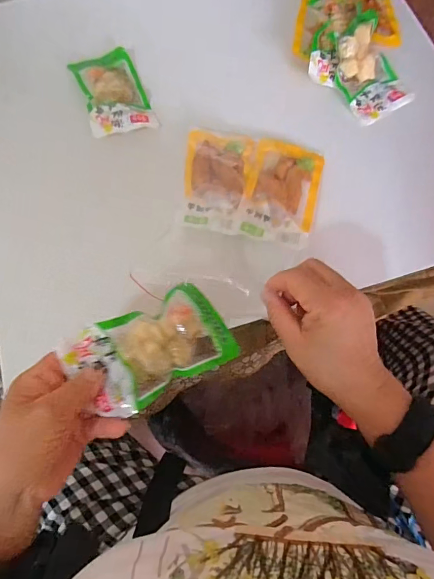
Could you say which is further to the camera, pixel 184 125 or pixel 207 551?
pixel 184 125

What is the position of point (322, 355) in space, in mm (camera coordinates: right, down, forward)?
(80, 50, 305)

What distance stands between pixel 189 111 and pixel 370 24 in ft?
0.791

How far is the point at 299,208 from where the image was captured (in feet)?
1.474

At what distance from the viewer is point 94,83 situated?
49.5 cm

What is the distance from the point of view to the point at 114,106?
48.6 centimetres

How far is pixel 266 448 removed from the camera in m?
0.697

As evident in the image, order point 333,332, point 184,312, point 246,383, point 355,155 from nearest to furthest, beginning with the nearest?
point 333,332, point 184,312, point 355,155, point 246,383

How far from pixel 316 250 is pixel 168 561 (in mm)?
306

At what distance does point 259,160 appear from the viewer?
469 mm

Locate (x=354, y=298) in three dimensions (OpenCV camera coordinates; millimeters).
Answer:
(105, 7, 306)

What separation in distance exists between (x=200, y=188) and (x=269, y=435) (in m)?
0.452

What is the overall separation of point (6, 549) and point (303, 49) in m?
0.591

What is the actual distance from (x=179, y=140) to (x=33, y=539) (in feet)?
1.382

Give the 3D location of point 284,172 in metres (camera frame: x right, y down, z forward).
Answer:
(0.076, -0.133, 0.456)

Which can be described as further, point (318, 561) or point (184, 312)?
point (184, 312)

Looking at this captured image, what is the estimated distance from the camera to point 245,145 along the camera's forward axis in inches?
18.76

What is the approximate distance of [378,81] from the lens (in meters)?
0.509

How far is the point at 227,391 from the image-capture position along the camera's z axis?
69.8cm

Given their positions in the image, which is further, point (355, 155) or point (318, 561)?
point (355, 155)

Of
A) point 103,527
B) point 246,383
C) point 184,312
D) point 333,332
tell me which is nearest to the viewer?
point 333,332

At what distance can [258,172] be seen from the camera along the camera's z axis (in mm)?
461

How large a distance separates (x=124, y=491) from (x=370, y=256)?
0.374m
